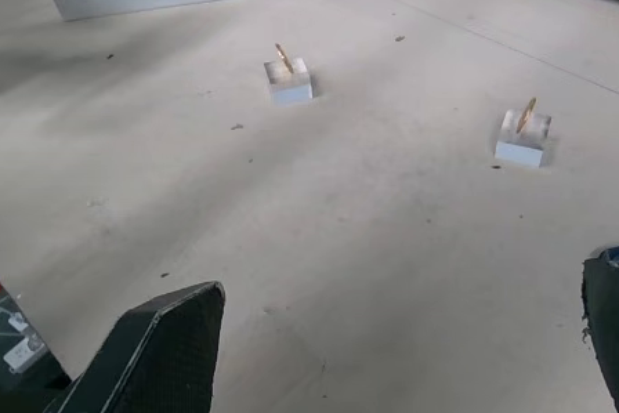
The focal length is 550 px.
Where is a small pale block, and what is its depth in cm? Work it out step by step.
Position in the image: (289, 89)
Endpoints: (269, 85), (310, 77)
Size in the image = √((310 − 269)² + (85 − 77)²) = 42 px
Real size ≈ 3.0 cm
Depth = focal length × real size / size in the image = 550 × 3.0 / 42 = 39.3 cm
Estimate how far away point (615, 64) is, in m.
0.407
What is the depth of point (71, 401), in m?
0.064
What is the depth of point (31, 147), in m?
0.373
